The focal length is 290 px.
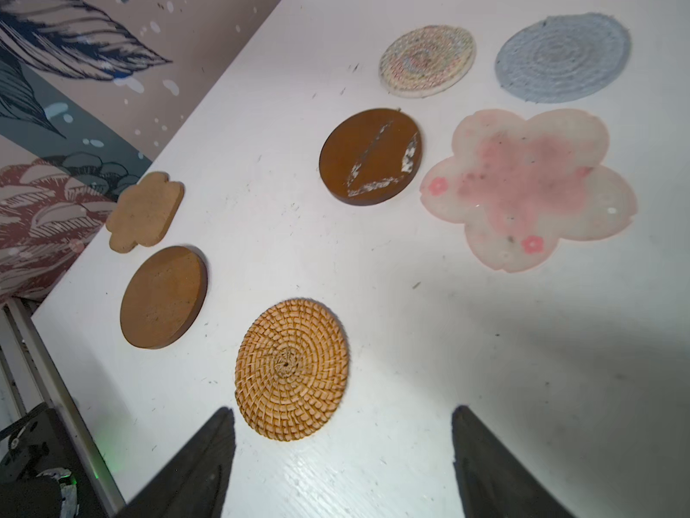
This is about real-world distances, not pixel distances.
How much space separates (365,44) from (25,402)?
22.97 inches

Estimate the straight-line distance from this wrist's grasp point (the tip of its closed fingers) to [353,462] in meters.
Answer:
0.149

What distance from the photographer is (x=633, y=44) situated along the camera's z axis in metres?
0.262

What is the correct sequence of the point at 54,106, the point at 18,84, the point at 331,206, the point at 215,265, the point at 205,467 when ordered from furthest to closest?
the point at 54,106 → the point at 18,84 → the point at 215,265 → the point at 331,206 → the point at 205,467

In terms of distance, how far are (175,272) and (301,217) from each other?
0.507ft

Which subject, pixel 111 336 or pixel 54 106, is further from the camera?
pixel 54 106

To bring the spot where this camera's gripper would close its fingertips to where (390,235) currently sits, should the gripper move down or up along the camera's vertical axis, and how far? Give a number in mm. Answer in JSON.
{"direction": "up", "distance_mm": 69}

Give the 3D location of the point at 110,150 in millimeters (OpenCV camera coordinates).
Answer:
(-366, -158, 449)

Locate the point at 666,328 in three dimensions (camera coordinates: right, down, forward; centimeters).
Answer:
(20.4, 4.1, 18.6)

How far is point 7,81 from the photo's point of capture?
0.344 meters

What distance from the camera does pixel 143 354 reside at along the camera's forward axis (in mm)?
312

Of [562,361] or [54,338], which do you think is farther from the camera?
[54,338]

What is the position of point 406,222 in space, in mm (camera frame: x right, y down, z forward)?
(57, -31, 269)

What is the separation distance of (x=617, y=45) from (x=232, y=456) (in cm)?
40.7

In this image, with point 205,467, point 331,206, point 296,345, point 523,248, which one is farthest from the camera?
point 331,206

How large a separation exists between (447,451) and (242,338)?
0.636 feet

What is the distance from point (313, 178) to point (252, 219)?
3.26 inches

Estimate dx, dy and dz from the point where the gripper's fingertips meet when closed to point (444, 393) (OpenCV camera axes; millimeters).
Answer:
(73, 41, 116)

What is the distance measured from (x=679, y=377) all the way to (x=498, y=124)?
8.54 inches

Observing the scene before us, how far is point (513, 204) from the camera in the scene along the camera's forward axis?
24.2 centimetres

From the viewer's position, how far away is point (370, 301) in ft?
0.831

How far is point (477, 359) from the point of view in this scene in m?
0.212

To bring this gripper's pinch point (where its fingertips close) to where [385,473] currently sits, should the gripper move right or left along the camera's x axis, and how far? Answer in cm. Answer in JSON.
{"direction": "right", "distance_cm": 3.0}

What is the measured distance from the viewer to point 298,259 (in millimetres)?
293

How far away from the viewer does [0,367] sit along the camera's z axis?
0.374 m

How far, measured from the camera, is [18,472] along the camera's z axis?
291 millimetres

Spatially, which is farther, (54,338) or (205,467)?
(54,338)
